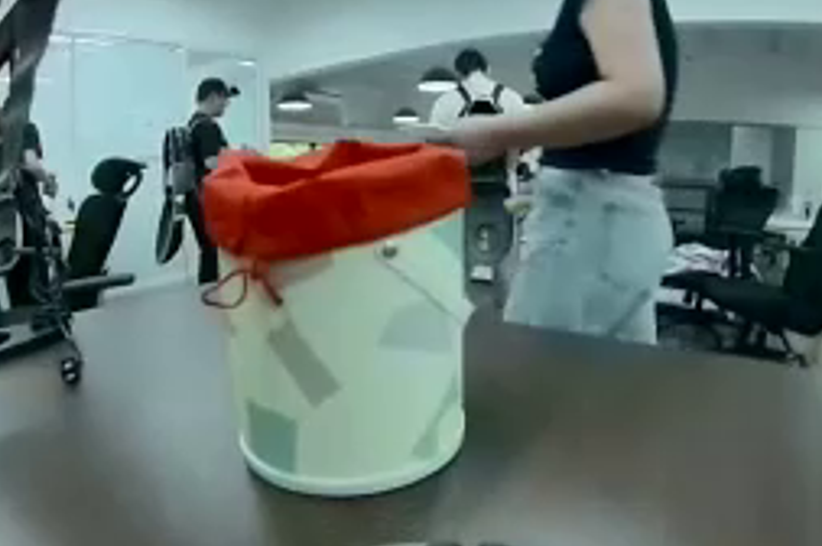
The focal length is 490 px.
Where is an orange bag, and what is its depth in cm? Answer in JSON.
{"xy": [342, 196], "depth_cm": 25.6}
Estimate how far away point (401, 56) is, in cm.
449.7
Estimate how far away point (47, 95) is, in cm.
316.8
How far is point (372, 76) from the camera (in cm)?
531.1
